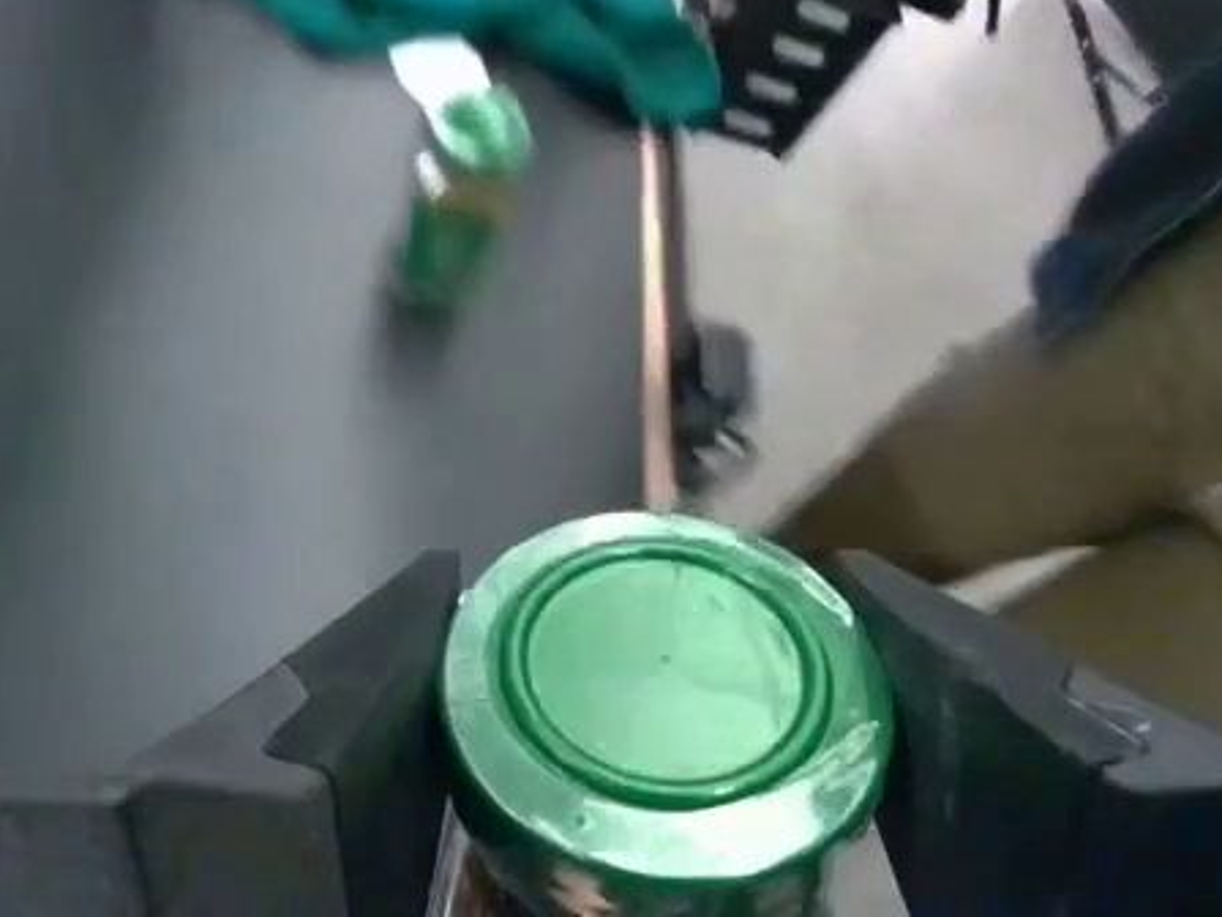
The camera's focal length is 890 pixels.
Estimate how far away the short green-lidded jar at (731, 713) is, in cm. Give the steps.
Real size: about 4.3 cm
Opposite edges: (443, 713), (893, 713)
Size in the image = 893 - 443 = 450 px
Distance = focal length * real size / size in the image = 890 * 4.3 / 450 = 8.5 cm
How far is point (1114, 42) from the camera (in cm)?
235.9
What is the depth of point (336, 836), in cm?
6.3
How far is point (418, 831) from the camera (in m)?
0.085
